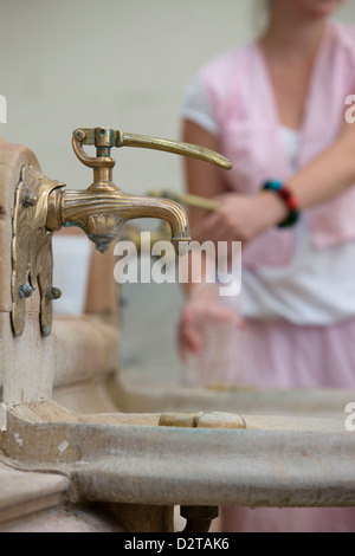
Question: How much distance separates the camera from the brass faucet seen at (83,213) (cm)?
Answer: The brass faucet seen at (83,213) sits about 139.6 cm away.

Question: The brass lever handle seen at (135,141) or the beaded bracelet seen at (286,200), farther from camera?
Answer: I'd go with the beaded bracelet.

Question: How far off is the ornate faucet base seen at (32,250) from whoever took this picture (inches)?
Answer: Looks like 55.6 in.

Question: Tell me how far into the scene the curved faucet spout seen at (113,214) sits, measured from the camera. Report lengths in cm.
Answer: It's roughly 139.4 cm from the lens.

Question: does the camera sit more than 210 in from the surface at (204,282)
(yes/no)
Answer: No.

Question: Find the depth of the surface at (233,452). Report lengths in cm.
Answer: Maybe 128.9 cm.

